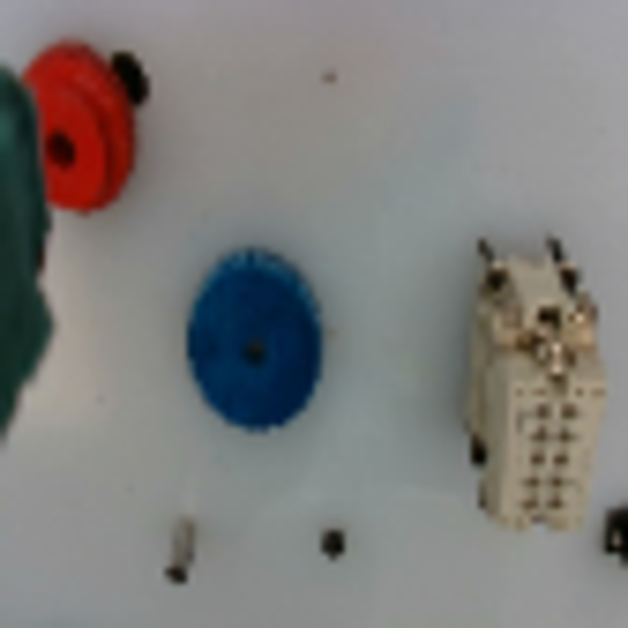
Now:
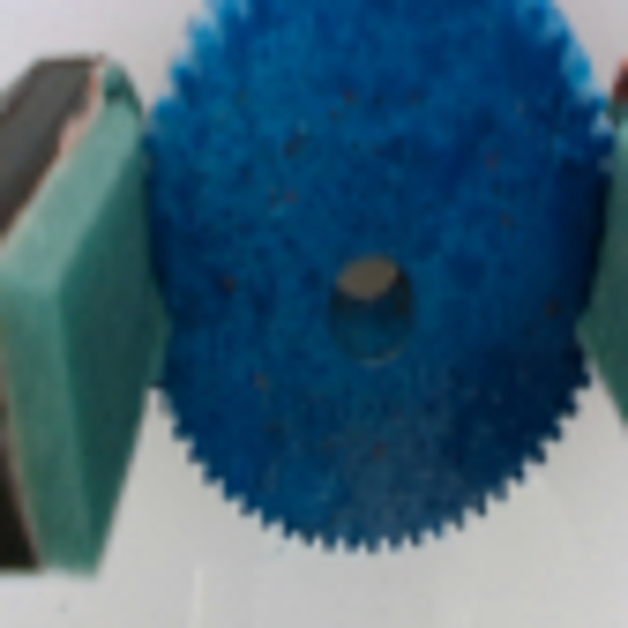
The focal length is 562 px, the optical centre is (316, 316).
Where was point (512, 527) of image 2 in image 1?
out of view
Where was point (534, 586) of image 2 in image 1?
out of view
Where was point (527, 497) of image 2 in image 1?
out of view
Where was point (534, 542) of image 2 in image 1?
out of view
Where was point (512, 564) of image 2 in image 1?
out of view
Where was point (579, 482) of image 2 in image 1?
out of view
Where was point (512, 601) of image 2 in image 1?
out of view
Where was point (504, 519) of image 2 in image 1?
out of view
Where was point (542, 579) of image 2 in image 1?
out of view
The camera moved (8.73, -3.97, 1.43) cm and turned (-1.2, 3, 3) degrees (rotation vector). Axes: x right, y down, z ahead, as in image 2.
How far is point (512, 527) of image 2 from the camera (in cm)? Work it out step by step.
Same point in image 1: out of view, so can't triangulate
Depth by eye ≈ 30.6 cm
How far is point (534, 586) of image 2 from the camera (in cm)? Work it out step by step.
Same point in image 1: out of view, so can't triangulate
Depth by eye ≈ 31.8 cm
